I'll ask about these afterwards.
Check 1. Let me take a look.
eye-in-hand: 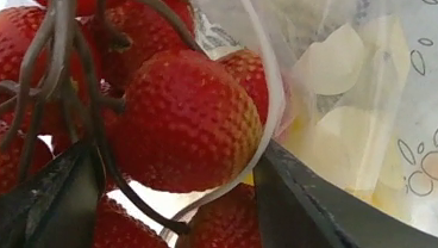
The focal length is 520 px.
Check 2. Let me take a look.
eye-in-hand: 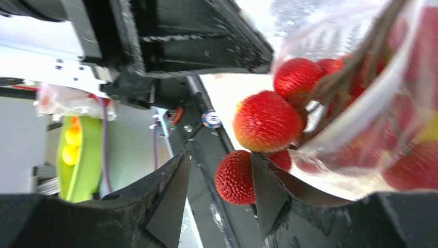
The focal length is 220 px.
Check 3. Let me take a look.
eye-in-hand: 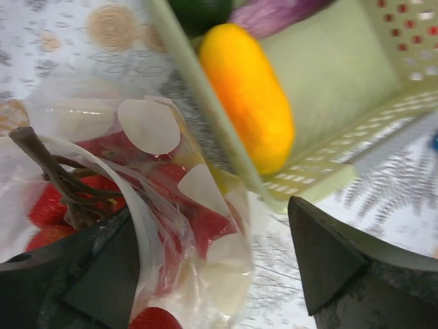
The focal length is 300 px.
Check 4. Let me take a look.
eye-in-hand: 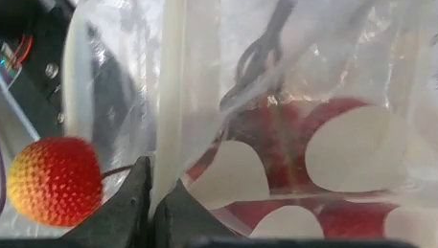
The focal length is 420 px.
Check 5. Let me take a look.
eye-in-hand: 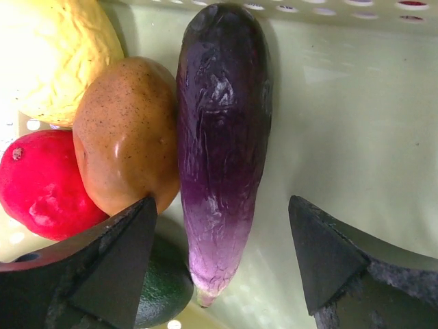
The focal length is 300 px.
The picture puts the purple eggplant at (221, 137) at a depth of 11.4 cm.
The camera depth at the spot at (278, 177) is 15.4 cm.
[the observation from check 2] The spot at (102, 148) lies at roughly 67.0 cm from the camera.
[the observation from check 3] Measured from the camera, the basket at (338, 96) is 28.3 cm away.
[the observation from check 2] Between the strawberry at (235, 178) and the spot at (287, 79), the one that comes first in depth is the spot at (287, 79).
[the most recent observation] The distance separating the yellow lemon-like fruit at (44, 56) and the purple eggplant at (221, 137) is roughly 10.2 cm.
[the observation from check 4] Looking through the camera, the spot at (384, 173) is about 33.9 cm away.
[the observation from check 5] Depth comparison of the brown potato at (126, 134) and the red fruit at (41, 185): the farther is the red fruit.
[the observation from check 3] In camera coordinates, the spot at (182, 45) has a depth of 17.8 cm.
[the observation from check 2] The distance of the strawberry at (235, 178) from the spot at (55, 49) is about 34.6 cm.
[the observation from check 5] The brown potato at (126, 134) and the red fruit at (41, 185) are 7.6 cm apart.
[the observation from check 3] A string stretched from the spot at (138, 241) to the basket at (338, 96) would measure 23.7 cm.
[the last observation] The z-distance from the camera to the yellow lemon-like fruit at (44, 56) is 14.6 cm.
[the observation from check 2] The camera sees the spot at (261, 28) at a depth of 34.9 cm.
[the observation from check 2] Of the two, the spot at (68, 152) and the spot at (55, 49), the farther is the spot at (68, 152).
